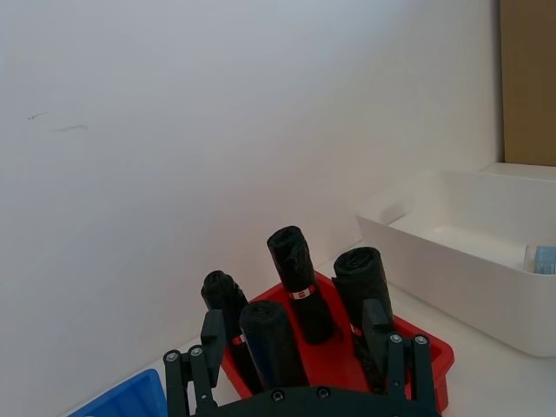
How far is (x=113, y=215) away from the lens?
0.451m

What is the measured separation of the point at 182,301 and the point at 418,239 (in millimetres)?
348

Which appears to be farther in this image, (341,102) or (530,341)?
(341,102)

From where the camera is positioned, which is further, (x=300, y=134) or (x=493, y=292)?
(x=300, y=134)

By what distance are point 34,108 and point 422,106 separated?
0.647m

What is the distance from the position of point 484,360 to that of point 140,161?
18.69 inches

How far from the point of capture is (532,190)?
462 millimetres

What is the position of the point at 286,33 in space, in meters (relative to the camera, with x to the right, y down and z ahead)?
(0.010, -0.261, 0.523)

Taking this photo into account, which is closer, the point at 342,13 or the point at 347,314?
the point at 347,314

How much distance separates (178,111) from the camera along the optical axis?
470 millimetres

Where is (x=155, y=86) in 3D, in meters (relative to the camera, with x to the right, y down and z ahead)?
(-0.165, -0.155, 0.451)

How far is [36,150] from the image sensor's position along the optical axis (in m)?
0.401

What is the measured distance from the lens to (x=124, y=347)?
1.596 feet

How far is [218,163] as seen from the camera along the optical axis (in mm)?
508

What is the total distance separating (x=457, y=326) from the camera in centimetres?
41.6

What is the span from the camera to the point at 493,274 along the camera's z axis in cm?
33.6

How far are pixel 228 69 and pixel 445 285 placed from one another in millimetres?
407

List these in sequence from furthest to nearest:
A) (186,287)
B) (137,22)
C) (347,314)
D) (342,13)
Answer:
(342,13) → (186,287) → (137,22) → (347,314)

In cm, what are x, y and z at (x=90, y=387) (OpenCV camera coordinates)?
(-26.4, 25.6, 47.3)

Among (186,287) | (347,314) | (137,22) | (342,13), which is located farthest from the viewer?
(342,13)

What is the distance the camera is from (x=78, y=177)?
0.426 m

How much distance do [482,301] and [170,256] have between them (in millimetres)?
400

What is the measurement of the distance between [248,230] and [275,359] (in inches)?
11.28
